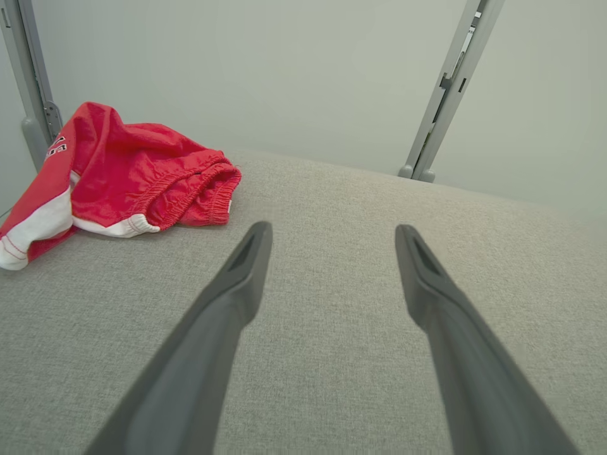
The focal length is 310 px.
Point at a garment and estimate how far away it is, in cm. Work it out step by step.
Position in the image: (128, 181)
Opposite edges: (90, 102), (120, 237)
Size in the image = sqrt((120 - 90)**2 + (237 - 102)**2) = 138 px
Physical size ~ 13.7 cm
Distance from the camera = focal length * physical size / size in the image = 310 * 13.7 / 138 = 30.8 cm
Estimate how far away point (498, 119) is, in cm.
83.3
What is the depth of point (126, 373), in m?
0.204
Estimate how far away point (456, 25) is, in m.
0.708
